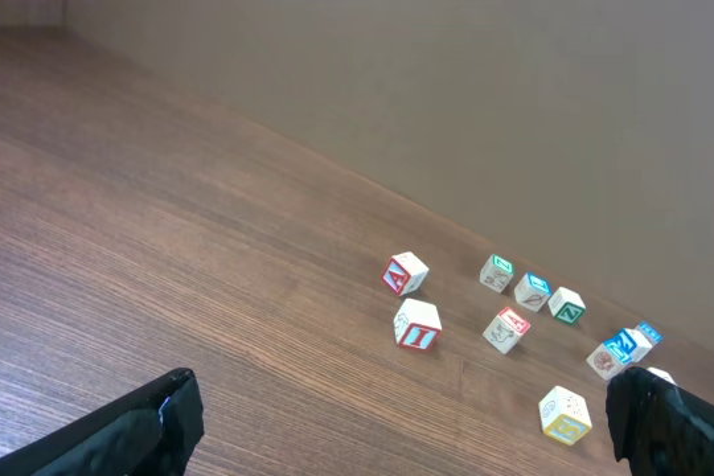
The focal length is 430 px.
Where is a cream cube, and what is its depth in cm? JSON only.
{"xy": [565, 417], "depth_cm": 34.6}
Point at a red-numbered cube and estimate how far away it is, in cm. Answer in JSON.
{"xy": [415, 319], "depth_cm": 35.5}
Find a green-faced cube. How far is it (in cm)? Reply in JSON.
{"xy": [565, 303], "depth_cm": 52.5}
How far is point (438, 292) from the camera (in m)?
0.46
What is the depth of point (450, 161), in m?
0.60
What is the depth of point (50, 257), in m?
0.28
